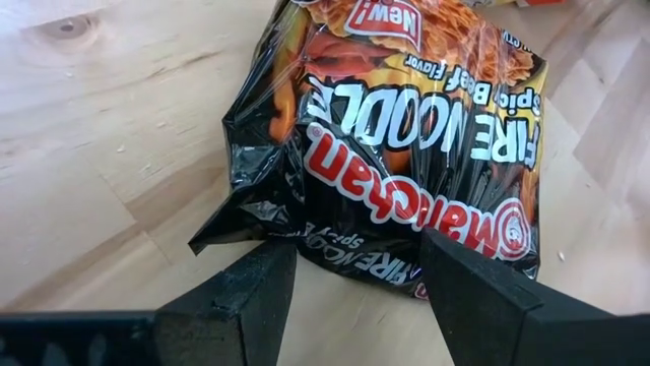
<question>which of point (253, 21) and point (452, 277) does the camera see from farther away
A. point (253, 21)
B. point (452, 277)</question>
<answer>A</answer>
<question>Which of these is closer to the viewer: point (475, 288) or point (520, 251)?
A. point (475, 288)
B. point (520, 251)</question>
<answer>A</answer>
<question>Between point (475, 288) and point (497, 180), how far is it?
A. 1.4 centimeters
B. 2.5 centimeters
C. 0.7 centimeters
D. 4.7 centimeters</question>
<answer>D</answer>
